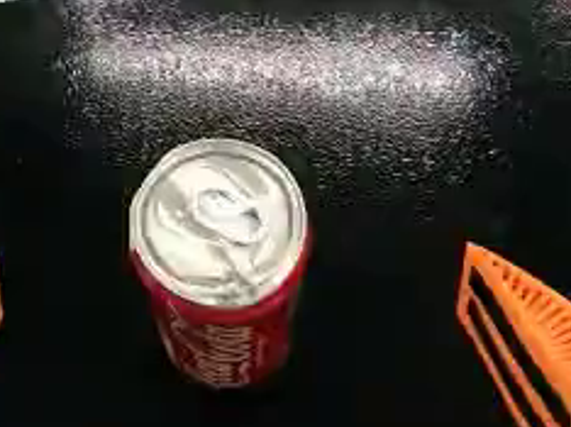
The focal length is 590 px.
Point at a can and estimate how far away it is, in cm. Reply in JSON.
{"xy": [225, 269], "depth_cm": 17.1}
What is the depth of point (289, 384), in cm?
24.7
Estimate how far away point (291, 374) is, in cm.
24.9
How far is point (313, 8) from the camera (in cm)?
37.8
